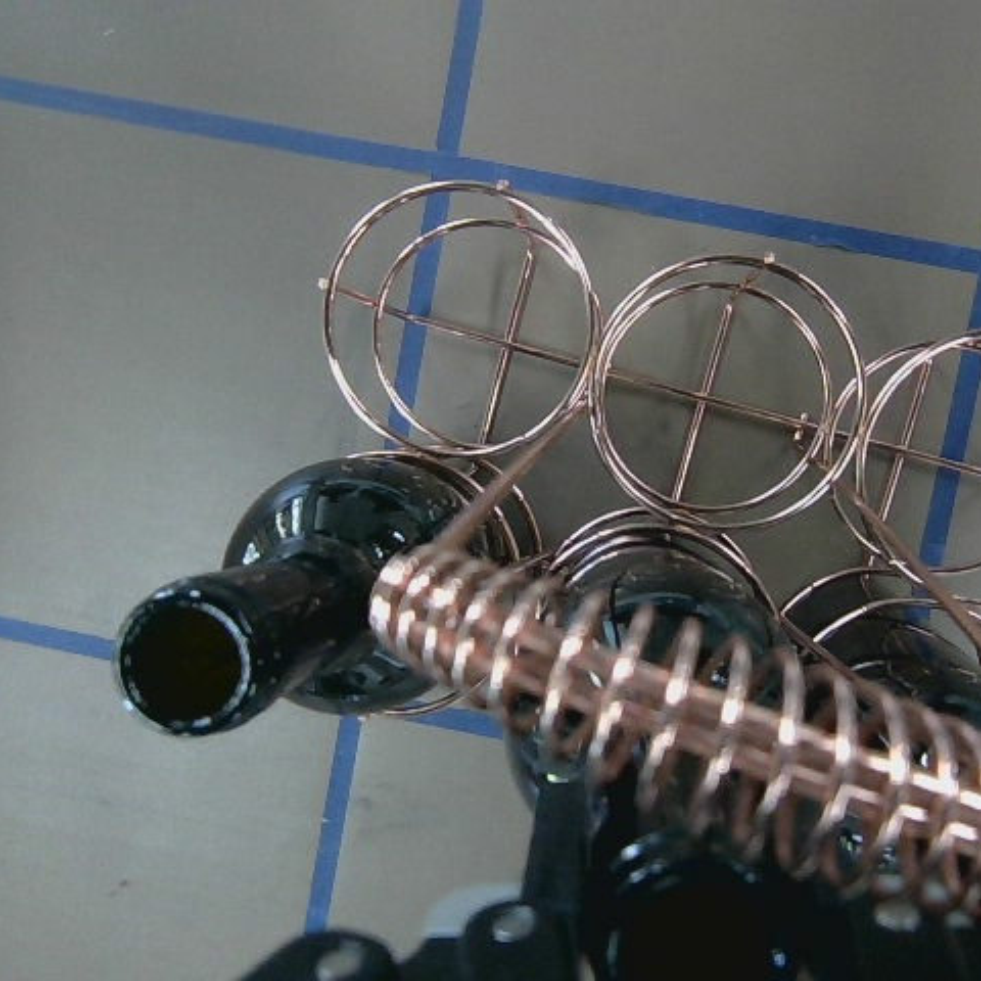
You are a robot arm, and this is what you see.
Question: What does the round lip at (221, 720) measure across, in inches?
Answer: I'd put it at 1.0 in.

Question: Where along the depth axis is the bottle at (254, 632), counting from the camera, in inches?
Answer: Close to 6.4 in.

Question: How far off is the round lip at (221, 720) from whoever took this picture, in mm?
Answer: That's 165 mm.

